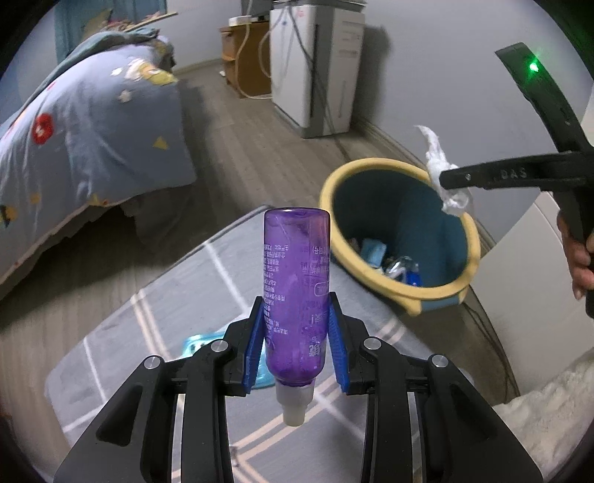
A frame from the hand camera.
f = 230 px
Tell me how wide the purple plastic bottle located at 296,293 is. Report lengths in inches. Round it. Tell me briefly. That'd be about 1 inch.
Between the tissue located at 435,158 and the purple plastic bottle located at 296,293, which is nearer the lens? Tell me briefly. Looks like the purple plastic bottle.
